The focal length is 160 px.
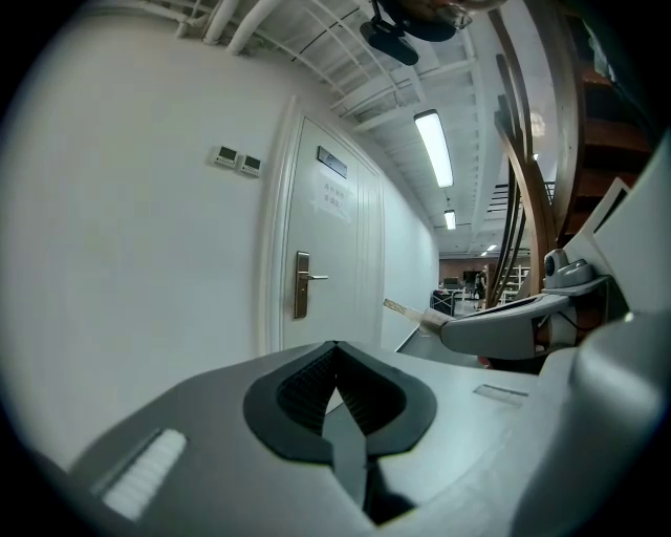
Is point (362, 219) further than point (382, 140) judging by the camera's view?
No

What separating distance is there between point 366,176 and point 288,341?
4.413 feet

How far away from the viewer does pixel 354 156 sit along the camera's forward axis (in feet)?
3.732

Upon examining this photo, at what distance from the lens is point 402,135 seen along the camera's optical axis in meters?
1.357

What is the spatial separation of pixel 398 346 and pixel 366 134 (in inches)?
98.51

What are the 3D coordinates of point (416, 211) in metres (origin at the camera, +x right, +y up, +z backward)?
(1.427, 0.920, -2.516)

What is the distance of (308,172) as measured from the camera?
0.803 metres

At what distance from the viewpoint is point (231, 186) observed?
20.26 inches

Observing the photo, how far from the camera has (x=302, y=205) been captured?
0.779 meters

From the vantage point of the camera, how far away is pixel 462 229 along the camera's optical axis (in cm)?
324.8

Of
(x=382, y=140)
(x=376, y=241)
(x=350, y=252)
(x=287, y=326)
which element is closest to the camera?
(x=287, y=326)

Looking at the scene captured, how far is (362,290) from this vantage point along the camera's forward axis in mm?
1175

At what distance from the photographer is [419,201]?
9.057 feet

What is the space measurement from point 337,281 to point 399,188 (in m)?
1.704

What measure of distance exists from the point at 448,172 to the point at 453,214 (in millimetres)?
1306

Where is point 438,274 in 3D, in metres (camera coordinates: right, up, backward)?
(2.812, -0.278, -3.847)

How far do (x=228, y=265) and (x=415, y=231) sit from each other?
8.495ft

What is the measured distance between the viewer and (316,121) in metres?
0.824

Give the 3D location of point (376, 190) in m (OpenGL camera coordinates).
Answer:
(0.391, 0.687, -1.375)

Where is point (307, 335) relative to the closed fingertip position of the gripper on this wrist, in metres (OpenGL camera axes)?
(-0.152, -0.325, -0.686)

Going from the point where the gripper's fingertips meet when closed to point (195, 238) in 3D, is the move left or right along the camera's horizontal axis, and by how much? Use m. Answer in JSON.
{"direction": "left", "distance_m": 0.480}

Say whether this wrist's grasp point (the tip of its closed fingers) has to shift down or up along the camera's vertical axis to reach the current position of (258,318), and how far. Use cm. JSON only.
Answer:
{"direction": "down", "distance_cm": 17.3}

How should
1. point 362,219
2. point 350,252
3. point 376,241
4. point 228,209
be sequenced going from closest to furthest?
point 228,209, point 350,252, point 362,219, point 376,241

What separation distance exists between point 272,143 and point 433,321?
0.893 m

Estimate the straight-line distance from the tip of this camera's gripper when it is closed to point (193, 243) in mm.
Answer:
592

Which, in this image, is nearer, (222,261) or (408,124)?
(222,261)

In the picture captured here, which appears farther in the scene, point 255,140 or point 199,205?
point 255,140
